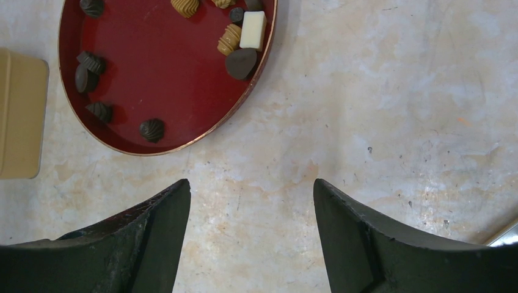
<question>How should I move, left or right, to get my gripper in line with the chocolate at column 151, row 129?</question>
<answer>left</answer>
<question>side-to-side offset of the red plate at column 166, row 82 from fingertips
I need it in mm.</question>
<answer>left 106 mm</answer>
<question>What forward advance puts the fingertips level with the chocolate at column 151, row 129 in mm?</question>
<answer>130 mm</answer>
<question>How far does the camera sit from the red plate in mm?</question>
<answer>314 mm</answer>
